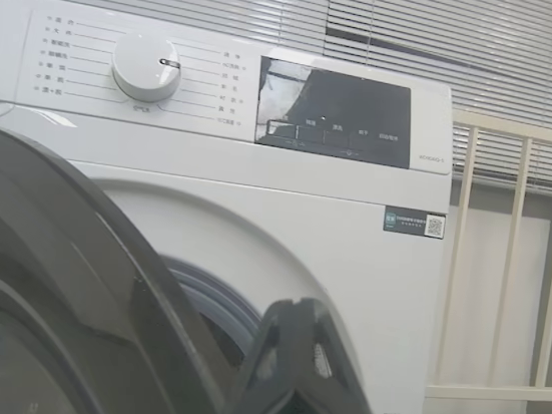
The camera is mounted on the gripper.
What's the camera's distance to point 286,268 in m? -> 0.460 m
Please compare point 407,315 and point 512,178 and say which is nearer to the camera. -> point 407,315
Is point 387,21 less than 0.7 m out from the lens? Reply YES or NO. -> NO
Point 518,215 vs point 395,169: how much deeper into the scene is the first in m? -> 1.081 m
